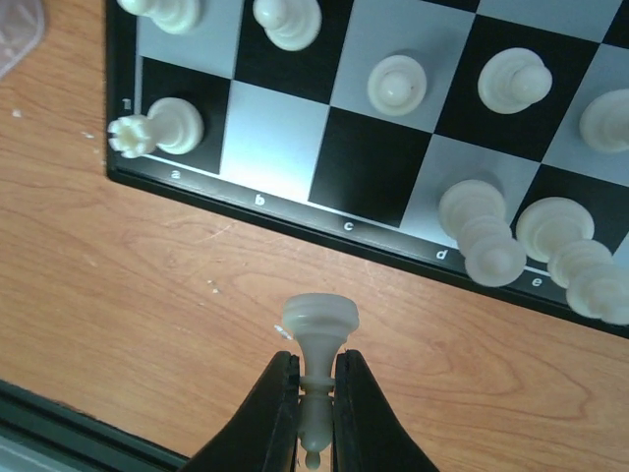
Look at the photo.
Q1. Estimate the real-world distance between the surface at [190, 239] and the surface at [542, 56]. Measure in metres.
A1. approx. 0.140 m

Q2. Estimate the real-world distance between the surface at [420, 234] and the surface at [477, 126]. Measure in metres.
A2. approx. 0.037 m

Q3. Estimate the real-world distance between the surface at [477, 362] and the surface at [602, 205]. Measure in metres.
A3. approx. 0.081 m

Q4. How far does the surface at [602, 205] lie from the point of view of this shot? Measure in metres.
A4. approx. 0.110 m

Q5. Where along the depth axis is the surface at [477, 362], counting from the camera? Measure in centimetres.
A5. approx. 16.0 cm

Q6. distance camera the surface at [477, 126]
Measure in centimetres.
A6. approx. 10.9 cm

